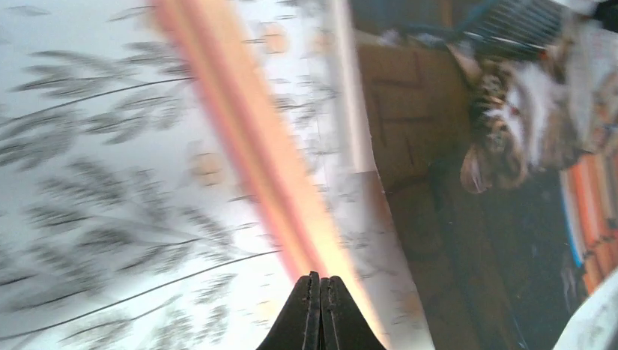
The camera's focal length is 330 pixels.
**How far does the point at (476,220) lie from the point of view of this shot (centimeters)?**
22.4

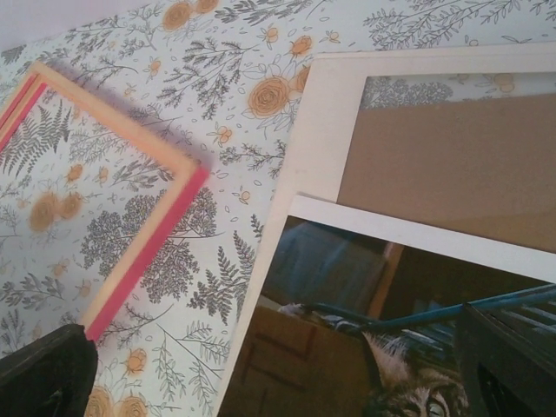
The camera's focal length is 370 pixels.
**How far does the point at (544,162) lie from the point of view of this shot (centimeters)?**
23.4

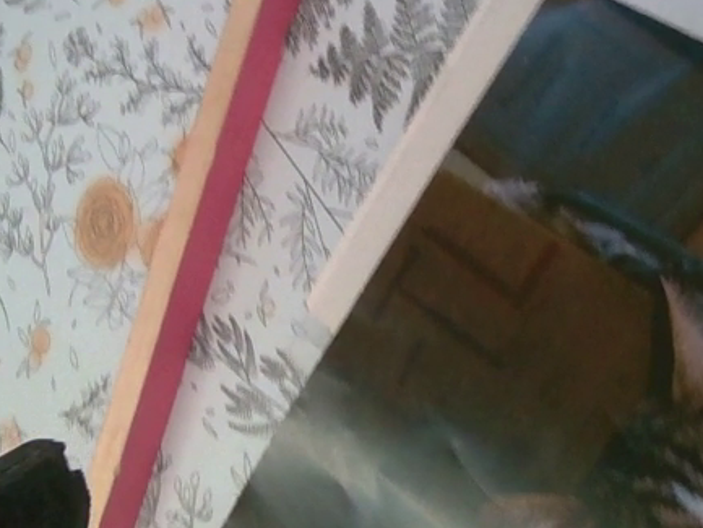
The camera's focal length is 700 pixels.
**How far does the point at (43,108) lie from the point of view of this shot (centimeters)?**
33.9

